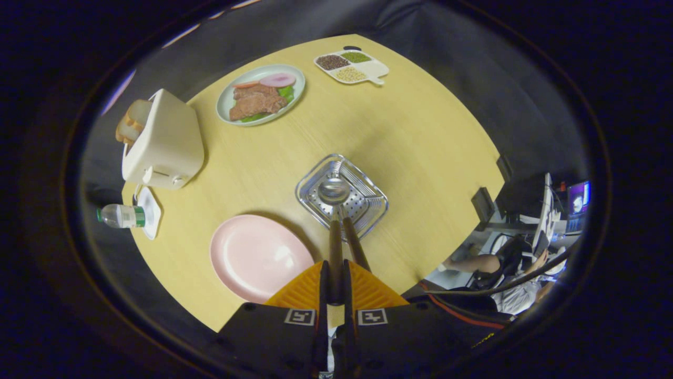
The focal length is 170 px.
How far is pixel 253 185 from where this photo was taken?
0.284 meters

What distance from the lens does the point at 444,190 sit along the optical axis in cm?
31.7

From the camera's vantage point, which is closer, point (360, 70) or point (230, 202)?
point (230, 202)

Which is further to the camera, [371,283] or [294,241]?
[294,241]

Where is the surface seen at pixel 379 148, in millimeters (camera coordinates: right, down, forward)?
(74, -104, 310)

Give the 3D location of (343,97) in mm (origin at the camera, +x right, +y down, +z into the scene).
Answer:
(7, -244, 312)

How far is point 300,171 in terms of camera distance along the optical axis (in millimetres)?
295

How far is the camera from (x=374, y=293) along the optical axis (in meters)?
0.090

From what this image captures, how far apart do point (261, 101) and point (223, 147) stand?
13.0cm

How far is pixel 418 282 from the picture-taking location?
29.9 centimetres

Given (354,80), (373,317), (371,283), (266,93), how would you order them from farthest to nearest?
1. (354,80)
2. (266,93)
3. (371,283)
4. (373,317)

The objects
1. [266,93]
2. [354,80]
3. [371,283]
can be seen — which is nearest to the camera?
[371,283]

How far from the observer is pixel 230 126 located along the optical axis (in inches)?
11.16

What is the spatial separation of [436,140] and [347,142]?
0.670ft

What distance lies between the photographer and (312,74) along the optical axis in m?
0.309

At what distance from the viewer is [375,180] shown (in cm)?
30.4

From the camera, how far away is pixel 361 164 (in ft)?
1.001

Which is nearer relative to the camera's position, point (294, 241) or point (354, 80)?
point (294, 241)

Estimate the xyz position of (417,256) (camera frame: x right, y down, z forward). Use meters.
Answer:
(0.154, 0.138, 0.303)

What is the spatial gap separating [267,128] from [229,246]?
0.884ft

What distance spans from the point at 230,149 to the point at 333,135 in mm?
208

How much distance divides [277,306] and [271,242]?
0.708ft

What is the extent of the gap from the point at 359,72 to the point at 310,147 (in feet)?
0.839
